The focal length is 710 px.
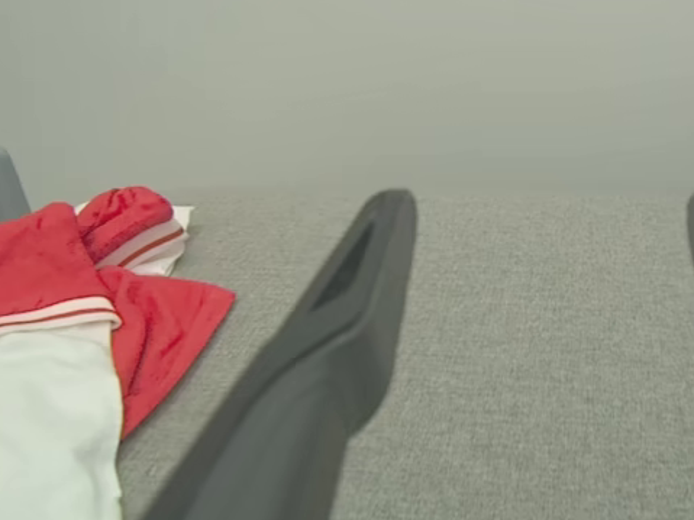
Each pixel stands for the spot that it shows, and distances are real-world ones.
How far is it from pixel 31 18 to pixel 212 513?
2.871ft

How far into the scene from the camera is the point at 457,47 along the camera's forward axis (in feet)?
2.229

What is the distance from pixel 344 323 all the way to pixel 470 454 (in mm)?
192

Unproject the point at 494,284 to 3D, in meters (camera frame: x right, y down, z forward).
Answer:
(0.070, 0.013, 0.345)

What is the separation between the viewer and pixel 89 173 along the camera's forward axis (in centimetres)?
93.1

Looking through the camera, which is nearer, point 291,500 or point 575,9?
point 291,500

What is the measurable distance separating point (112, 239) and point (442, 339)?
0.176 metres

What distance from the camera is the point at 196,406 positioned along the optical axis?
315 mm

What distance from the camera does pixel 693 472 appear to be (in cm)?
22.9

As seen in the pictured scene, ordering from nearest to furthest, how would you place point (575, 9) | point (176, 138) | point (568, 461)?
point (568, 461) → point (575, 9) → point (176, 138)

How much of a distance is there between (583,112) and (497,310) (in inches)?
16.12

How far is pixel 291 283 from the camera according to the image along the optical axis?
38.2 cm

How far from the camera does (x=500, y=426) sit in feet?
0.876

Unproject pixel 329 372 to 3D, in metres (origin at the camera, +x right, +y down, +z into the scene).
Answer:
(-0.001, 0.012, 0.082)

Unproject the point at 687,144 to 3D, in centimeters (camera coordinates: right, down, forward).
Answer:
(32.9, -11.0, 64.2)

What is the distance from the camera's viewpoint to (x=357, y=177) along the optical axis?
31.43 inches

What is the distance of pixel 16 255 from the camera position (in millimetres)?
374

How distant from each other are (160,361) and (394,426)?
111 mm

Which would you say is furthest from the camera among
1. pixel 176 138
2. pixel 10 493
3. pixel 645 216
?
pixel 176 138

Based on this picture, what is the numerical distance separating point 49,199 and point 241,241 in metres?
0.608

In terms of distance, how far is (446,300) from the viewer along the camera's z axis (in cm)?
34.1

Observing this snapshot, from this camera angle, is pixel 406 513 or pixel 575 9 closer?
pixel 406 513

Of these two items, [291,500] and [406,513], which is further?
[406,513]
